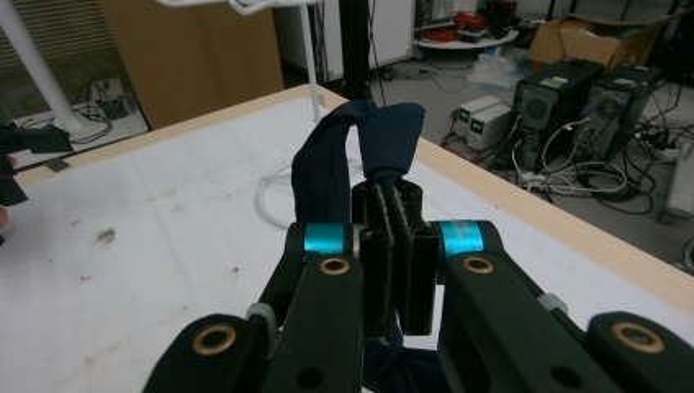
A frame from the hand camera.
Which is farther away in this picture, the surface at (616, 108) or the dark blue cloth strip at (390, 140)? the surface at (616, 108)
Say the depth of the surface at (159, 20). 160 cm
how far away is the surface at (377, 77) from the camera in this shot 252 cm
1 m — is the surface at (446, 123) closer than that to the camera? no
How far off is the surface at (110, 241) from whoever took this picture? 36 cm
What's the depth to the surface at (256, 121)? 55 cm
